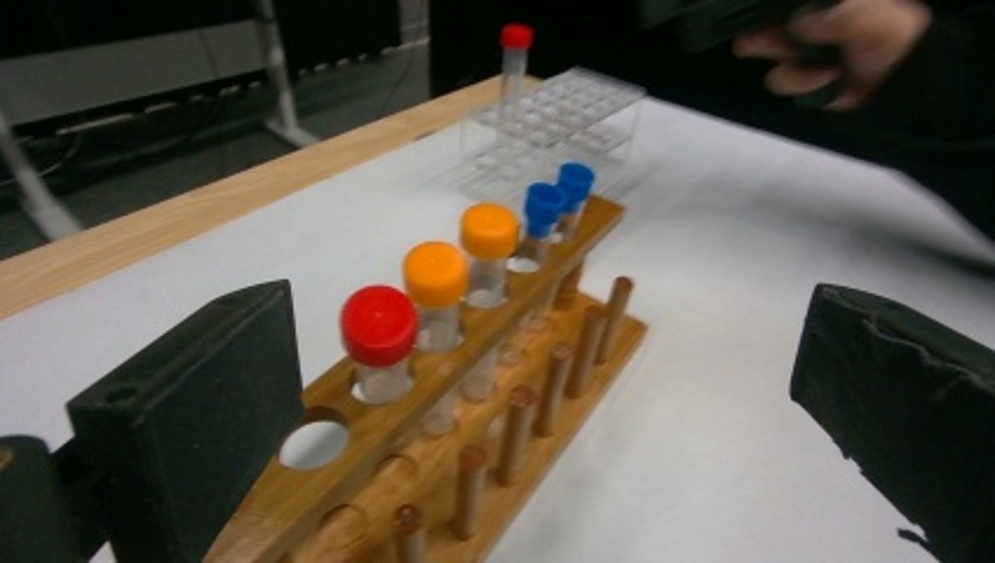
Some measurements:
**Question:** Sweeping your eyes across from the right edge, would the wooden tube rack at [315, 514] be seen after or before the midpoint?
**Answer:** after

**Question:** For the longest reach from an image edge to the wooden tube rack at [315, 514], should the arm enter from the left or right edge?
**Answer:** right

